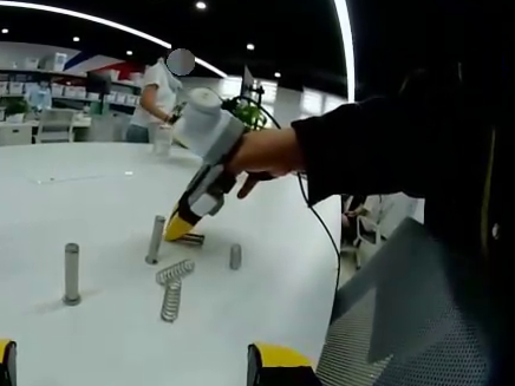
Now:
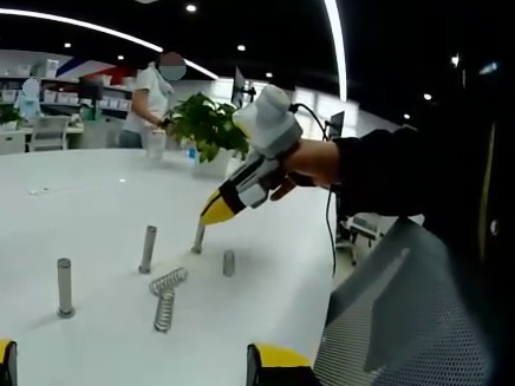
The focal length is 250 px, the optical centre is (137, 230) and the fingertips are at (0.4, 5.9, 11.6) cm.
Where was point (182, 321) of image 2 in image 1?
[188, 312]
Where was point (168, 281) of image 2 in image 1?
[175, 272]
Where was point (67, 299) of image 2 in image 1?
[74, 285]
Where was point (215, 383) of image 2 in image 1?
[217, 379]
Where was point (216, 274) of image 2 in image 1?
[223, 267]
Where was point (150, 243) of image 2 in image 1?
[158, 233]
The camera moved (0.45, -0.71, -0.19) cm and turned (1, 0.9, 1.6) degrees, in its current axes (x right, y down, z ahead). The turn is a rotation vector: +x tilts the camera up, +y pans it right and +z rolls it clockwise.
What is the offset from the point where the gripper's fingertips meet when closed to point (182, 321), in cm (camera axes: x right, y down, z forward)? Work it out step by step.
In image 1: (188, 312)
Lens distortion: small
Corrected for the turn = (188, 312) rotated by (-1, -0.9, -1.6) degrees = (187, 315)
Disparity in y = 315 - 321 = -6 px, too small to triangulate
Depth ≈ 23.2 cm
Right of the camera ≈ 4.4 cm
Down from the camera ≈ 9.0 cm
From the fingertips = (right, down, depth) - fingertips = (4.4, 9.0, 23.2) - (0.4, 5.9, 11.6) = (4.0, 3.1, 11.6) cm
Between the fingers? no
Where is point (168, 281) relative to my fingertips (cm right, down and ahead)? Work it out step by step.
In image 1: (175, 272)
Lens distortion: small
Corrected for the turn = (175, 272) rotated by (-1, -0.9, -1.6) degrees = (172, 275)
Disparity in y = 275 - 281 = -6 px, too small to triangulate
Depth ≈ 27.8 cm
Right of the camera = (x - centre x) · depth / focal length = (168 - 137) · 27.8 / 250 = 3.4 cm
Down from the camera = (y - centre y) · depth / focal length = (281 - 230) · 27.8 / 250 = 5.7 cm
From the fingertips = (right, down, depth) - fingertips = (3.4, 5.7, 27.8) - (0.4, 5.9, 11.6) = (3.0, -0.2, 16.2) cm
Between the fingers? no
